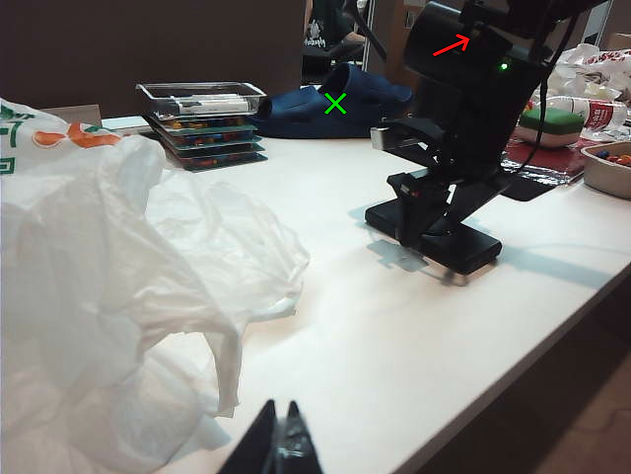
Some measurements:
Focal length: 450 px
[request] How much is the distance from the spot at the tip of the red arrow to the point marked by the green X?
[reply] About 17.0 inches, straight-line.
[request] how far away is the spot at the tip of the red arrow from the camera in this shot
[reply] Around 14.6 inches.
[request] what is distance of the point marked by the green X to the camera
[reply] Roughly 31.0 inches.
